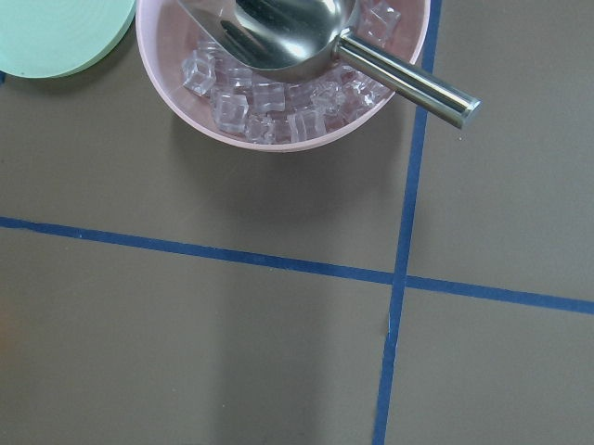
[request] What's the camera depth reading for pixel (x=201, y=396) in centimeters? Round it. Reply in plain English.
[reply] I'd say 37 centimeters.
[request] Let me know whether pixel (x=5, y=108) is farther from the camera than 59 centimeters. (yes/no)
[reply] No
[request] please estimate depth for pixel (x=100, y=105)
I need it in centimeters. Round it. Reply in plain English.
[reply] Pixel (x=100, y=105) sits about 40 centimeters away.
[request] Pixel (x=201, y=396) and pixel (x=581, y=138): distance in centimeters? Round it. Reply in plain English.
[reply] The distance is about 39 centimeters.
